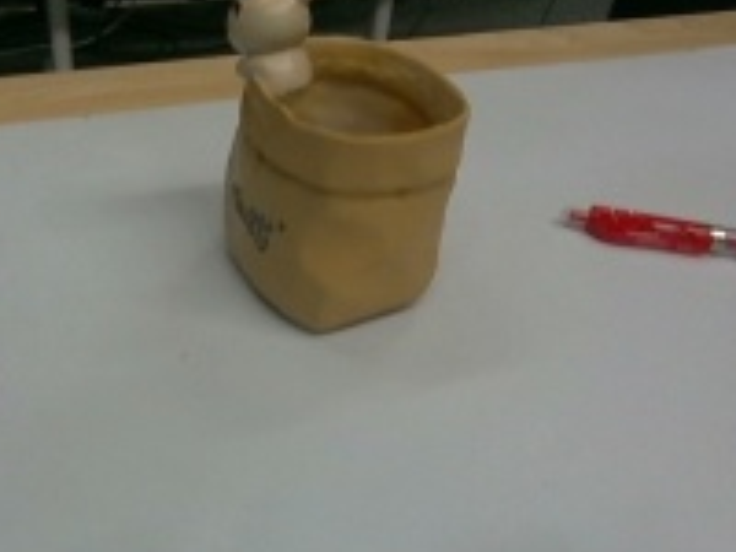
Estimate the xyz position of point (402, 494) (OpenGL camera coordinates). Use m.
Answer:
(0.009, -0.063, -0.234)

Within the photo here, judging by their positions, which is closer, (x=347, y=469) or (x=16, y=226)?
(x=347, y=469)

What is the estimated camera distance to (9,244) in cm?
29.8

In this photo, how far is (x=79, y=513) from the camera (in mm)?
212

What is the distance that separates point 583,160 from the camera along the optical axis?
0.412 meters

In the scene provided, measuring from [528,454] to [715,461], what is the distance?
0.060 meters

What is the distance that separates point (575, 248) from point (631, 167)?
8.7 centimetres

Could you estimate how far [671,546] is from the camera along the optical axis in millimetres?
234

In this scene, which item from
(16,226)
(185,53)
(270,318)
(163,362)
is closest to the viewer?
(163,362)

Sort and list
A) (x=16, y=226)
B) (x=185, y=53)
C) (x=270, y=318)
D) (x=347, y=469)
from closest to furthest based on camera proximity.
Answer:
(x=347, y=469) < (x=270, y=318) < (x=16, y=226) < (x=185, y=53)

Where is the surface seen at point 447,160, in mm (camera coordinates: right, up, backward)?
(24, 36, -254)

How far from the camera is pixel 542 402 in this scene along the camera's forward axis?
0.893 feet

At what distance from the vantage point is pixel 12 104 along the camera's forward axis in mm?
424

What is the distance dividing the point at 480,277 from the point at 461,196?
58 mm

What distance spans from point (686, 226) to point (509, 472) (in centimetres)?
16.4

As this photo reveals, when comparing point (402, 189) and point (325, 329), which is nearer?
point (402, 189)

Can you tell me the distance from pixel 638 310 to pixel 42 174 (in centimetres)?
25.4

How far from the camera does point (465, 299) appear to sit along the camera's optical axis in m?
0.310

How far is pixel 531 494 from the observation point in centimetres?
24.1

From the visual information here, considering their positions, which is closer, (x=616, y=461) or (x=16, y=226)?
(x=616, y=461)

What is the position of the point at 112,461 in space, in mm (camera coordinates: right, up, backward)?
(-75, -55, -228)

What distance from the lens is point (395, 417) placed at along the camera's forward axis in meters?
0.258

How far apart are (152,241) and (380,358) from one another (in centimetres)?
10.6
